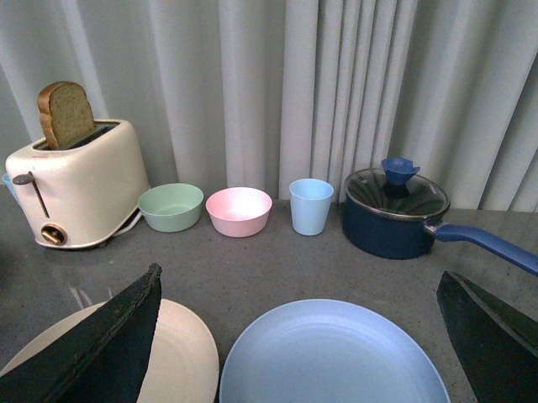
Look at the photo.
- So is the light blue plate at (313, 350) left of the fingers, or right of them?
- right
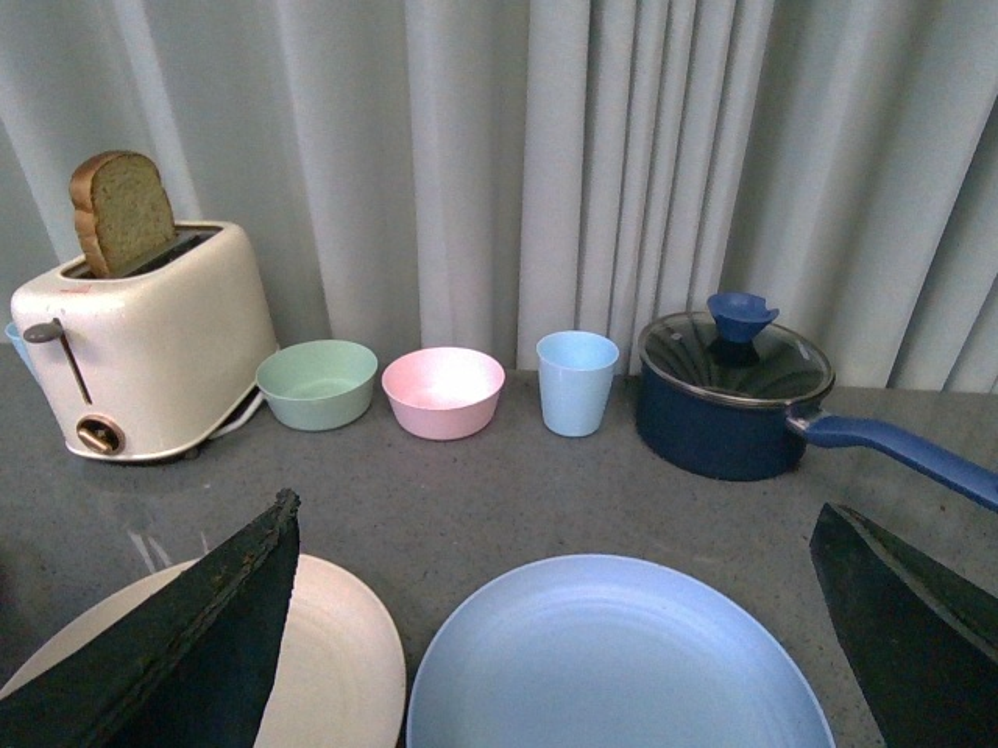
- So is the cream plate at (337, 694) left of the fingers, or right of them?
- left
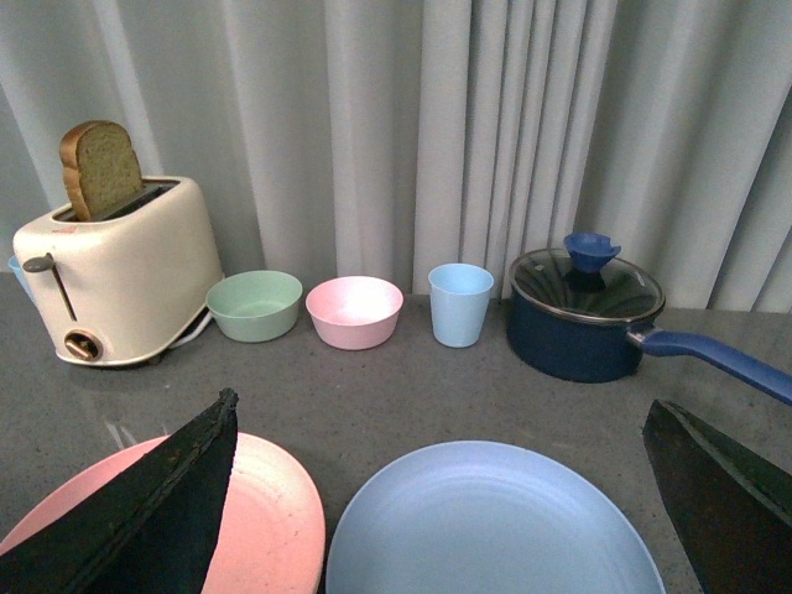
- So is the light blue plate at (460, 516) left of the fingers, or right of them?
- right
